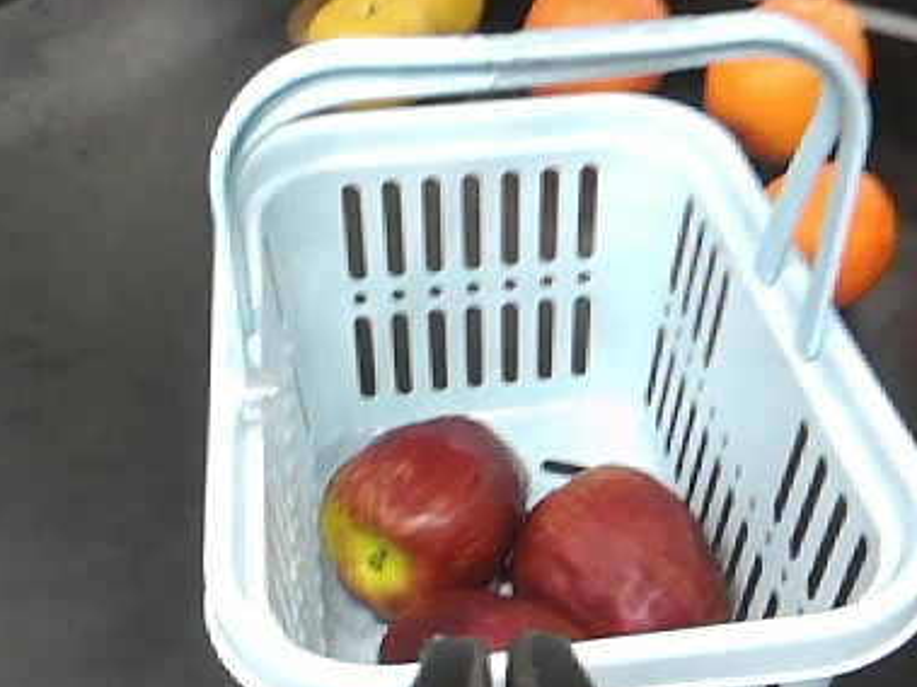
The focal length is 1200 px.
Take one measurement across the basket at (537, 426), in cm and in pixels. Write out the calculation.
Real size ≈ 20.1 cm
Opposite edges: (209, 426), (903, 426)
Size in pixels = 903 − 209 = 694 px
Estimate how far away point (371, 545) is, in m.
0.437
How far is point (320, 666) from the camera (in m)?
0.290
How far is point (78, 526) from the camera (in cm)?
52.0
